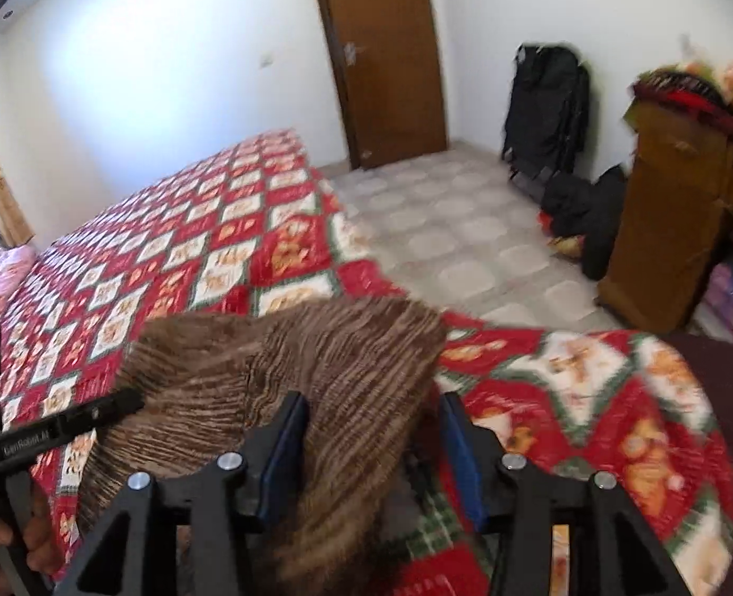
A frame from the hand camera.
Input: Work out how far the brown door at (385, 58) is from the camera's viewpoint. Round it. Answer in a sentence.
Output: The camera is 174 centimetres from the brown door at (385, 58).
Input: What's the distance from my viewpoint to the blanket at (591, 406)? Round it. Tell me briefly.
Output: 14 centimetres.
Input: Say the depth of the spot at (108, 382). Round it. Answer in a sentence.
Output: It's 26 centimetres away.
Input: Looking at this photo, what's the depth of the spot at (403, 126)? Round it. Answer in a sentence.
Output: It's about 209 centimetres away.
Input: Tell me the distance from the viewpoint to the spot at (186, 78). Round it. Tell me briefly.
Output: Roughly 145 centimetres.
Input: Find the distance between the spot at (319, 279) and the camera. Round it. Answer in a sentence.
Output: The depth is 31 centimetres.
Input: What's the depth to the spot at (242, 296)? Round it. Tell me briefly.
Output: About 32 centimetres from the camera.
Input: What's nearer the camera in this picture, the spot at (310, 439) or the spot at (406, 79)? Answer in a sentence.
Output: The closer one is the spot at (310, 439).
